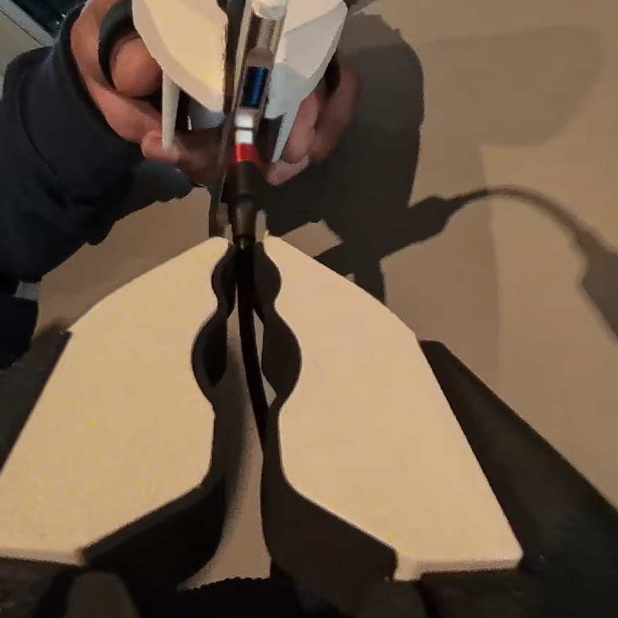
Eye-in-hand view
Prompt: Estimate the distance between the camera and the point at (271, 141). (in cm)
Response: About 18.8 centimeters.

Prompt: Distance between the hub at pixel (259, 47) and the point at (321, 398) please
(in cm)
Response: It's about 7.7 centimeters.

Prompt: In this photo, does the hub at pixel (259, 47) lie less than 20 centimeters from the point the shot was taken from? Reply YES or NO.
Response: YES

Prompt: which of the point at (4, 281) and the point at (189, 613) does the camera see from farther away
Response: The point at (4, 281), I'd say.

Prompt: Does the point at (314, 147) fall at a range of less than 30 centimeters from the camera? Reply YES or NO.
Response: YES

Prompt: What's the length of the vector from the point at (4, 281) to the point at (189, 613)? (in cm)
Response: Roughly 29.7 centimeters.

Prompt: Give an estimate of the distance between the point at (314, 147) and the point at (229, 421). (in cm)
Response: 11.1 centimeters

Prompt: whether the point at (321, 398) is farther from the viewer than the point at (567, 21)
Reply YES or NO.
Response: NO

